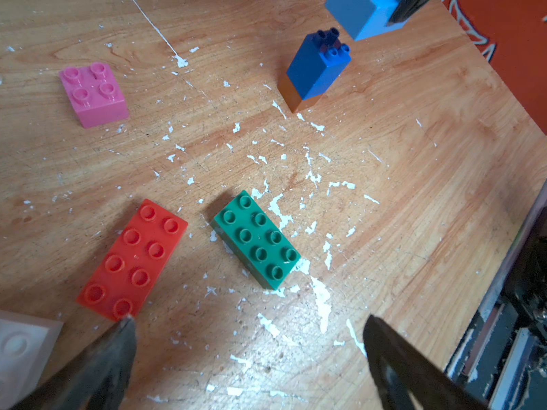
Could you tell me how far apart the green brick at (256, 240) and the light blue brick at (363, 16) really are? Straight-line distance, the green brick at (256, 240) to the light blue brick at (363, 16): 14.5 cm.
Does a 6 cm opening suffice to grasp the red brick at (132, 258) across its width? yep
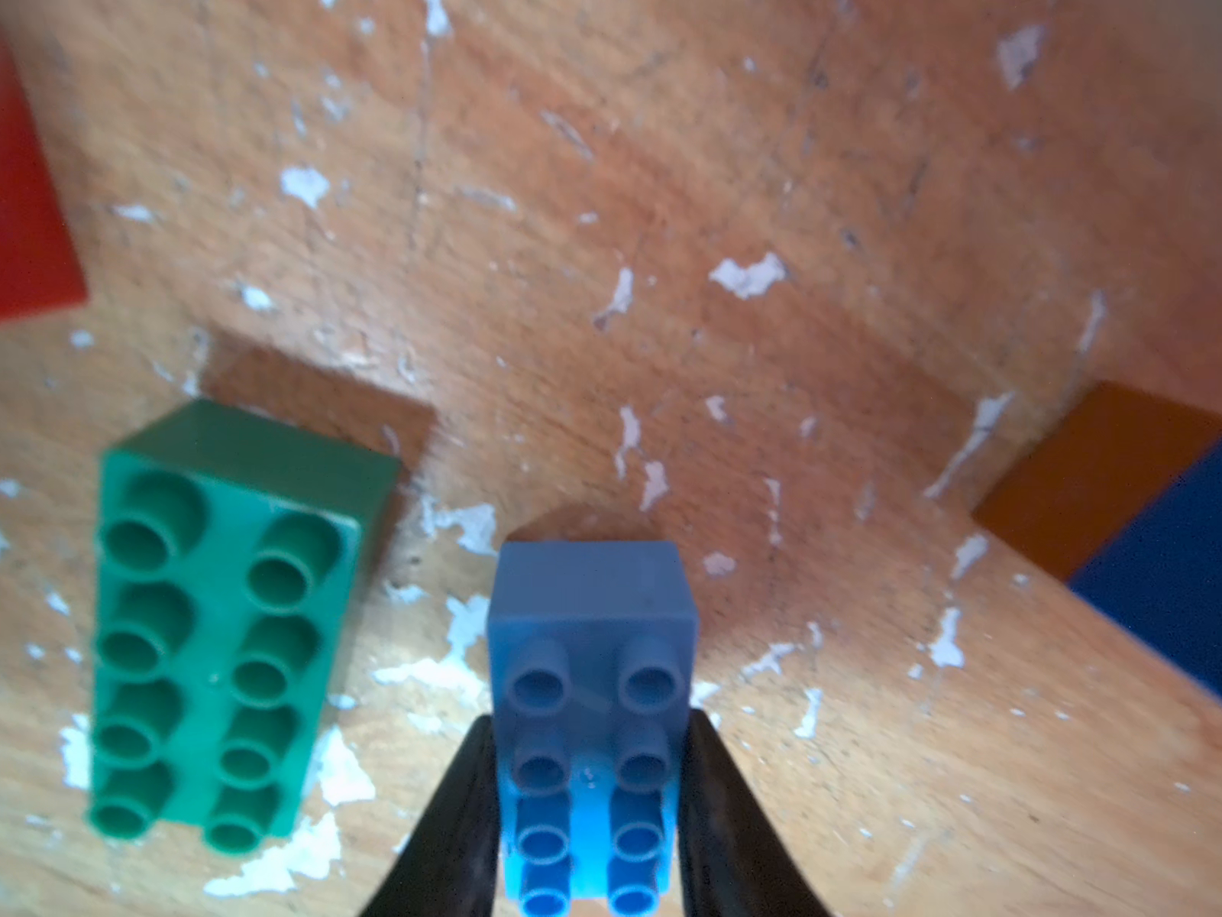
Could you tell me how far apart the light blue oblong brick at (592, 713) and the brown brick at (1095, 468) really are? Straight-line distance, the light blue oblong brick at (592, 713) to the brown brick at (1095, 468): 9.1 cm.
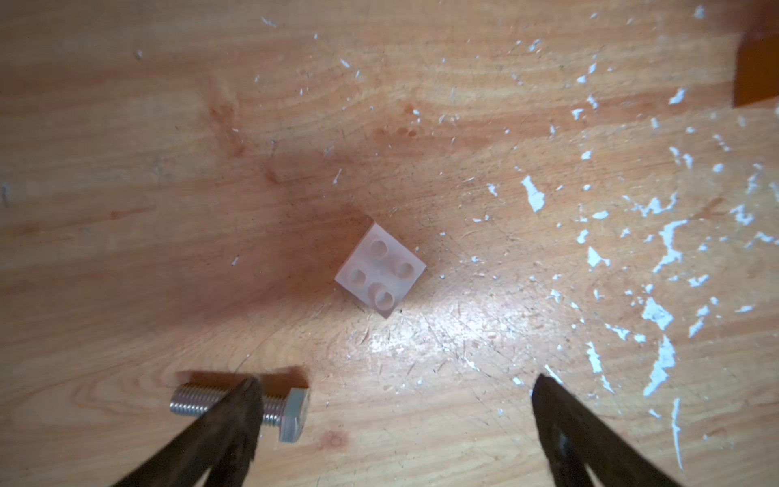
Could you tell me how far apart the loose white square brick at (380, 270) and the grey metal bolt at (291, 414) really are? Straight-line distance, the loose white square brick at (380, 270) to the grey metal bolt at (291, 414): 7.9 cm.
